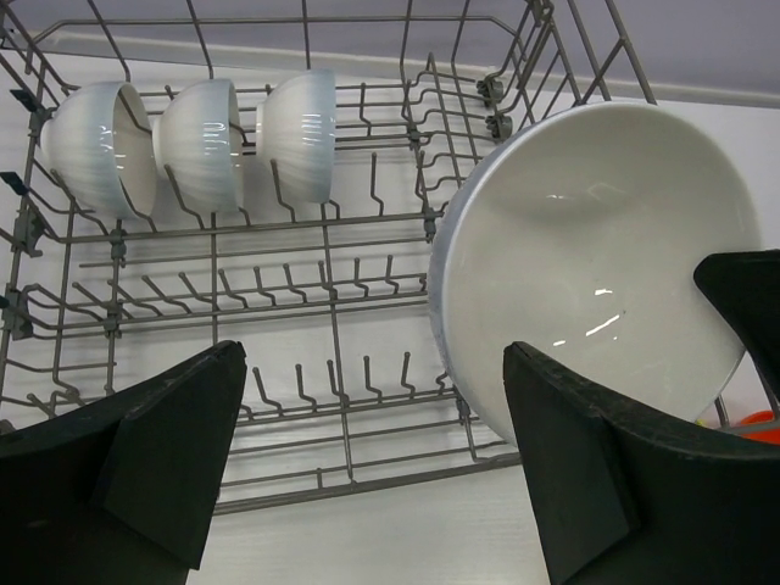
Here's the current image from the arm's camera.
- the white round bowl near [93, 143] distance to camera: 364 mm
- the white squarish bowl near [296, 118] actual length: 99 mm
